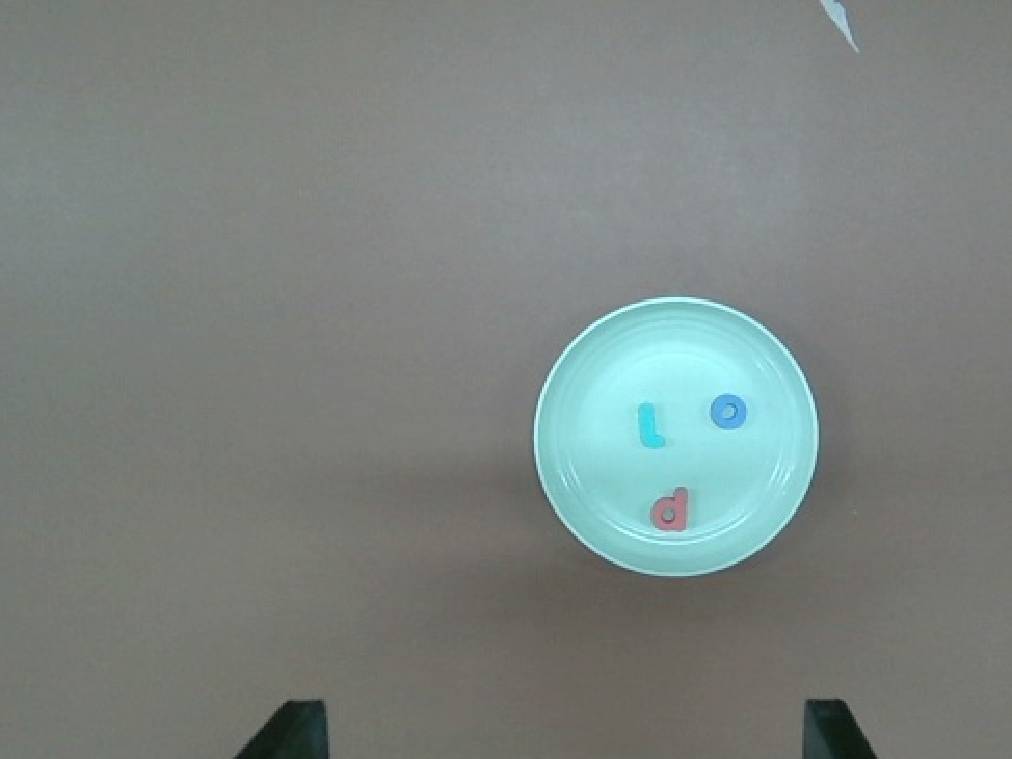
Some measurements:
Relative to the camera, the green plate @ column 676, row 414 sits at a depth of 57.7 centimeters.
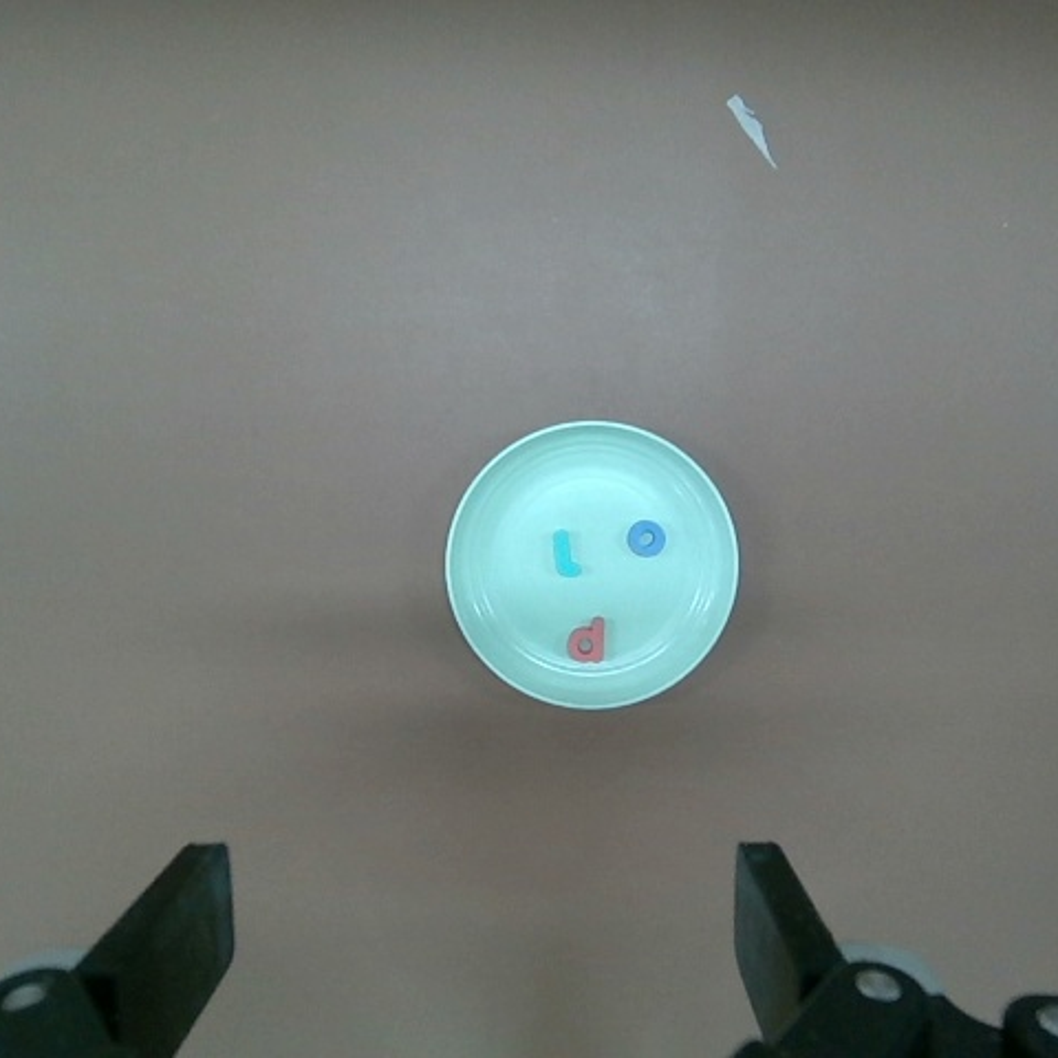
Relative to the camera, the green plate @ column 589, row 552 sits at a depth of 59.5 centimeters.
